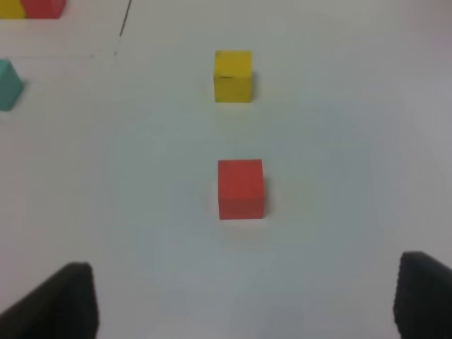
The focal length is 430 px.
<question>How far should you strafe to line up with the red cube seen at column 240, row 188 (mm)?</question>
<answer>16 mm to the right.</answer>
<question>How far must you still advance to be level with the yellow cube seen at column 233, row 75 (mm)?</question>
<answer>352 mm.</answer>
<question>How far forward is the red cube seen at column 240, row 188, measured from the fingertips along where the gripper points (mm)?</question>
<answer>233 mm.</answer>
